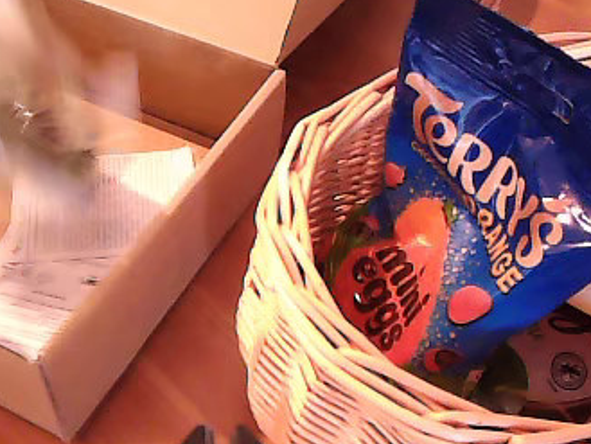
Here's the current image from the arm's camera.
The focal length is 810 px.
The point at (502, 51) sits 263mm from the camera.
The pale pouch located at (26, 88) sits 472mm from the camera.
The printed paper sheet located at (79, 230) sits 426mm from the camera.
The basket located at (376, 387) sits 246mm from the camera.
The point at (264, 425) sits 327mm from the camera.
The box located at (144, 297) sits 354mm from the camera.
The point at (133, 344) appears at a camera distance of 367mm.
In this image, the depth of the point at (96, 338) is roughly 324mm.
